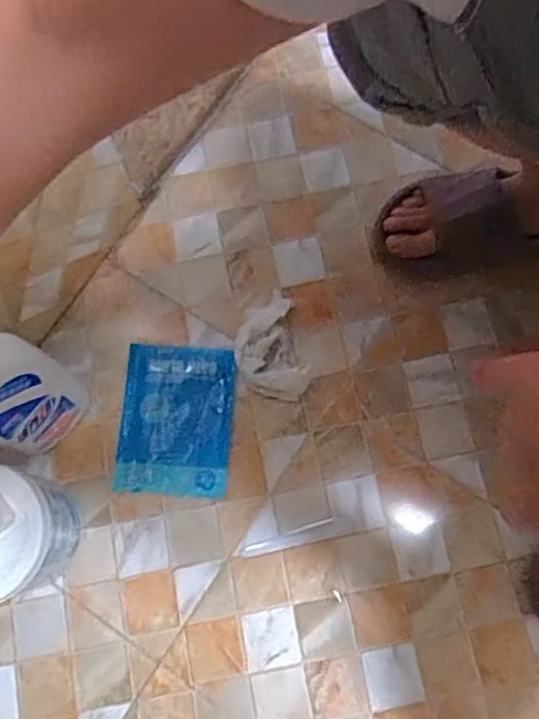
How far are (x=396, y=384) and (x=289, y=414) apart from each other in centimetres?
11.7

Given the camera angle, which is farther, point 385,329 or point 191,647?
point 385,329

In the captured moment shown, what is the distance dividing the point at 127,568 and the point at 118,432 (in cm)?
13.4

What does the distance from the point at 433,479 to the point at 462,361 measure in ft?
0.418

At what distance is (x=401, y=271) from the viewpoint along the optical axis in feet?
2.188

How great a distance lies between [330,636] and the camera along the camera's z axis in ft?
2.009

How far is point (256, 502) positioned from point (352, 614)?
14.0cm

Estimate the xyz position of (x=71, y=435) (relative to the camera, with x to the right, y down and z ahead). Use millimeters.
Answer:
(-203, 77, 659)

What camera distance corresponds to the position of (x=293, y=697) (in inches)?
23.57

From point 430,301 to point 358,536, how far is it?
0.825ft

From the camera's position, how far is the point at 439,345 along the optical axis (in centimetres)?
67.8

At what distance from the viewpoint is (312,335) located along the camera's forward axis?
671mm

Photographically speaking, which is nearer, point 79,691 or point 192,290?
point 79,691

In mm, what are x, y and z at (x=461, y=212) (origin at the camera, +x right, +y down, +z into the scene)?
(198, -152, 660)

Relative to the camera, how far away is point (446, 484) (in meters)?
0.644

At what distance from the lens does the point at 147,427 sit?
0.657 m

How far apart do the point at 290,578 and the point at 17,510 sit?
0.261 metres

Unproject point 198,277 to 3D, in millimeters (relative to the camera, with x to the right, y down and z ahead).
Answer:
(-77, -90, 701)

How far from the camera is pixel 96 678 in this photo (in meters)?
0.608

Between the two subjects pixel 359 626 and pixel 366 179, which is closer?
pixel 359 626

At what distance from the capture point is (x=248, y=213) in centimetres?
71.6
